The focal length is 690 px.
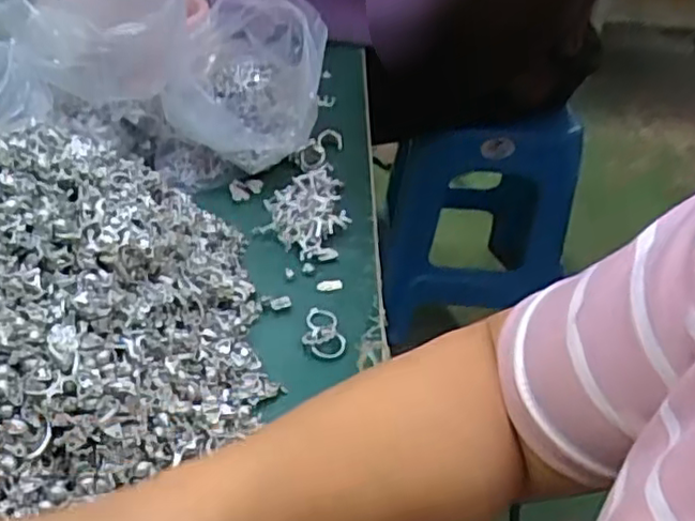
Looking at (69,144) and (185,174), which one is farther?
(185,174)

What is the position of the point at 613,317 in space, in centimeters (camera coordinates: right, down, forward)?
(10.3, 2.3, 29.1)

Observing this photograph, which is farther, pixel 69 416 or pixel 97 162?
pixel 97 162

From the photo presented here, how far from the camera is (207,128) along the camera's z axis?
552 mm

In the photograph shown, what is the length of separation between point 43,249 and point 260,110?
0.268m

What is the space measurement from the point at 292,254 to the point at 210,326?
0.381 ft

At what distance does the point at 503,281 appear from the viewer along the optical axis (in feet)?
4.429

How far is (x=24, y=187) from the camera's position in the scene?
367mm

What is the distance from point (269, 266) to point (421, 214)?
2.891 ft

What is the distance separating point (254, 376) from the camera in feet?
1.311

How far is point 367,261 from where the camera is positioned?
20.16 inches

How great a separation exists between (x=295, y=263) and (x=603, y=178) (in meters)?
1.481

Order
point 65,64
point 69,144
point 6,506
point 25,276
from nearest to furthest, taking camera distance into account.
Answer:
point 6,506
point 25,276
point 69,144
point 65,64

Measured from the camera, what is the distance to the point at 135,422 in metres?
0.322

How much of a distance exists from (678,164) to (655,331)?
1783 mm

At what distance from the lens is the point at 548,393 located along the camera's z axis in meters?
0.313

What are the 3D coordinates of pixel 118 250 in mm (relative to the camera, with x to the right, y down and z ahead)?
(-127, -5, 371)

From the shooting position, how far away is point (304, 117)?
1.828 feet

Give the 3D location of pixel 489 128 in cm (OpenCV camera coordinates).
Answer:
(22.6, -21.3, 120.3)

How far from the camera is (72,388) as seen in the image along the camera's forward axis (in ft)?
1.030

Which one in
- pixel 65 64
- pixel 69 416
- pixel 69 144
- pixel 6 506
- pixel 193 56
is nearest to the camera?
pixel 6 506

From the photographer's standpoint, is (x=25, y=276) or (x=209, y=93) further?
(x=209, y=93)

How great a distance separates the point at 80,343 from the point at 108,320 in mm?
24
